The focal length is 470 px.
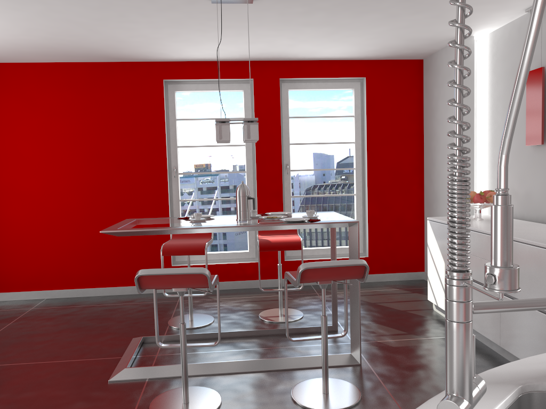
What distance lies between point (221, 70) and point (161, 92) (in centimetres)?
72

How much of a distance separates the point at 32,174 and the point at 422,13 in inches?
168

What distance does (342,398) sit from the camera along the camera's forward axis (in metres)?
2.77

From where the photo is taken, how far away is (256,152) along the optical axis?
17.7 ft

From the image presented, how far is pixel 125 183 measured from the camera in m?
5.29

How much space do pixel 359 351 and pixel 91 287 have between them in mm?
3362

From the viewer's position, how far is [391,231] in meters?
5.61

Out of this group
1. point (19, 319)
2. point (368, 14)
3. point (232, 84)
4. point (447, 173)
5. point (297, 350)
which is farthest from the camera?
point (232, 84)

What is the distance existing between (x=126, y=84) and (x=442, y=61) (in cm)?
343

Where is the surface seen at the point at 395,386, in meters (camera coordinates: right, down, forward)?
(0.76, 1.13, 2.92)

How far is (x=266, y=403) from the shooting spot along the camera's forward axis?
9.06 feet

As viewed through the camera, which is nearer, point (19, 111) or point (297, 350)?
point (297, 350)

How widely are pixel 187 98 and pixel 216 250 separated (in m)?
1.80

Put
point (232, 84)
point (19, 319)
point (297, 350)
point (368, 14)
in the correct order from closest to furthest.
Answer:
point (297, 350) < point (368, 14) < point (19, 319) < point (232, 84)

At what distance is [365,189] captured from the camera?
563 cm

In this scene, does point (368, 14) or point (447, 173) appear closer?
point (368, 14)

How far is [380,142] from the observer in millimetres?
5531

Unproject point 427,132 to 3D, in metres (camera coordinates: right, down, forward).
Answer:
(1.79, -0.83, 5.47)

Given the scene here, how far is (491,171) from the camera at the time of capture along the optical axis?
4.54 m

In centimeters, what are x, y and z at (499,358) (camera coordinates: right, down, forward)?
(158, 108, 330)

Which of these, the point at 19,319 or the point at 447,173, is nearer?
the point at 19,319

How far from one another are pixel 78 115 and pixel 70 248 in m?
1.48

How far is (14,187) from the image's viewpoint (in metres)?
5.19
